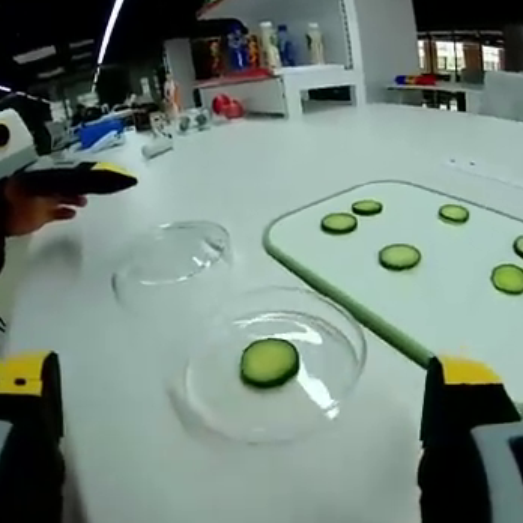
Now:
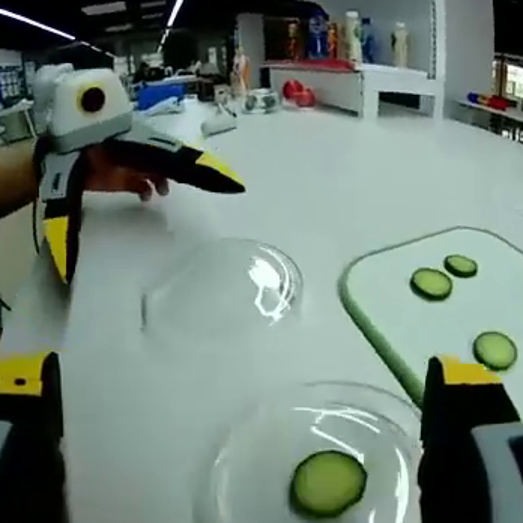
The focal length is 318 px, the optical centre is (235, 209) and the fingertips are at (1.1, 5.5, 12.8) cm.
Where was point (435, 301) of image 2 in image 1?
[342, 234]
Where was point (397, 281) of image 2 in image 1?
[310, 227]
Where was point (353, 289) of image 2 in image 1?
[273, 238]
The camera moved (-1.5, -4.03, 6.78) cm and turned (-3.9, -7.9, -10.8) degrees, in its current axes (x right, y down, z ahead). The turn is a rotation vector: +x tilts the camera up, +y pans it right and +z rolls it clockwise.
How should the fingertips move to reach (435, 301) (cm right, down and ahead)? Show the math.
Match in image 1: (342, 234)
Lens distortion: too large to triangulate
Depth ≈ 18.3 cm
Right of the camera ≈ 13.9 cm
Down from the camera ≈ 6.4 cm
From the fingertips = (right, down, depth) − fingertips = (13.9, 6.4, 18.3) − (1.1, 5.5, 12.8) = (12.8, 0.9, 5.5) cm
Between the fingers? no
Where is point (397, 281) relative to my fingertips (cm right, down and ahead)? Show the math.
Match in image 1: (310, 227)
Lens distortion: too large to triangulate
Depth ≈ 20.8 cm
Right of the camera ≈ 11.9 cm
Down from the camera ≈ 5.3 cm
From the fingertips = (right, down, depth) − fingertips = (11.9, 5.3, 20.8) − (1.1, 5.5, 12.8) = (10.8, -0.2, 8.0) cm
Between the fingers? no
